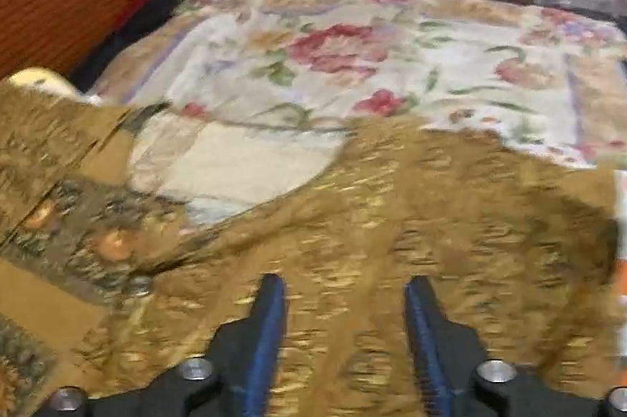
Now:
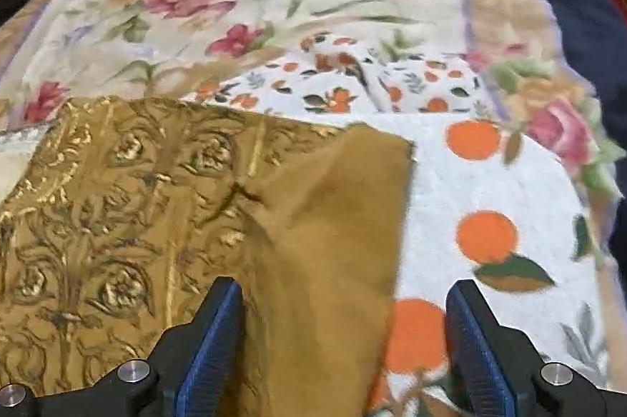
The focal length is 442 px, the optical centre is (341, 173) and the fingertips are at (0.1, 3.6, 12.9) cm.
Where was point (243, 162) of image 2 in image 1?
[522, 181]
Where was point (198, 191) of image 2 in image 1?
[493, 195]
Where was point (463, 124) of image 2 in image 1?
out of view
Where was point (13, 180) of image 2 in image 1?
[319, 165]
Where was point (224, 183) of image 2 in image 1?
[510, 193]
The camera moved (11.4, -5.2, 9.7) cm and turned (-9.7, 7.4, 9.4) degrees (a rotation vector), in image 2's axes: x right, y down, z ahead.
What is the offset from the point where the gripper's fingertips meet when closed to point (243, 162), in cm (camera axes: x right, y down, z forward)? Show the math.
In image 1: (522, 181)
Lens distortion: too large to triangulate
Estimated depth: about 16.6 cm
Right of the camera = (x - centre x) * depth / focal length = (243 - 341) * 16.6 / 442 = -3.7 cm
Down from the camera = (y - centre y) * depth / focal length = (162 - 173) * 16.6 / 442 = -0.4 cm
From the fingertips = (right, down, depth) - fingertips = (-3.7, -0.4, 16.6) - (0.1, 3.6, 12.9) = (-3.8, -4.0, 3.7) cm
Is that point where the fingertips would close? no
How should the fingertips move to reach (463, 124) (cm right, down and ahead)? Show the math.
In image 1: out of view, so can't triangulate
Estimated depth: about 17.5 cm
Right of the camera: about 5.0 cm
Down from the camera: about -2.0 cm
From the fingertips = (right, down, depth) - fingertips = (5.0, -2.0, 17.5) - (0.1, 3.6, 12.9) = (4.9, -5.6, 4.6) cm
Is that point where the fingertips would close? no
